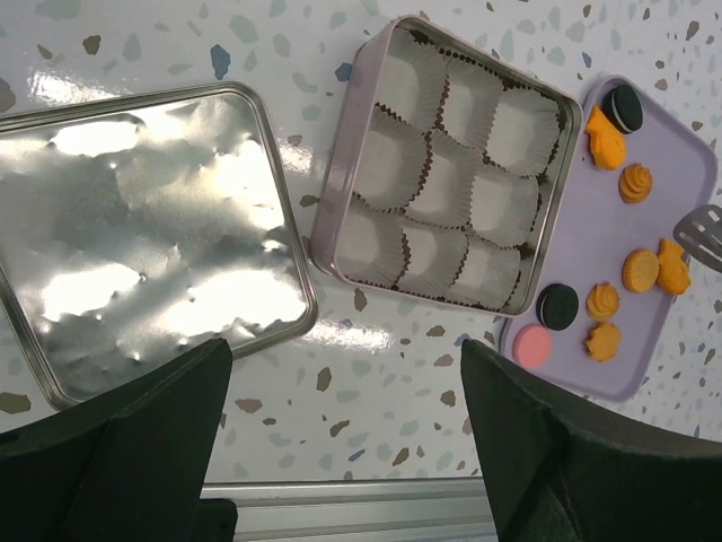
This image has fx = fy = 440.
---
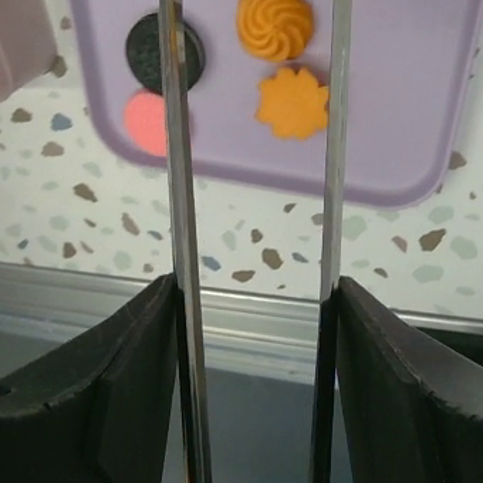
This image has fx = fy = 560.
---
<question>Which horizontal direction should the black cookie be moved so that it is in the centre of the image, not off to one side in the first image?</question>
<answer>Left.</answer>
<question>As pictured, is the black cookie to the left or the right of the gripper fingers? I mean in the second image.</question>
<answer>Left.</answer>
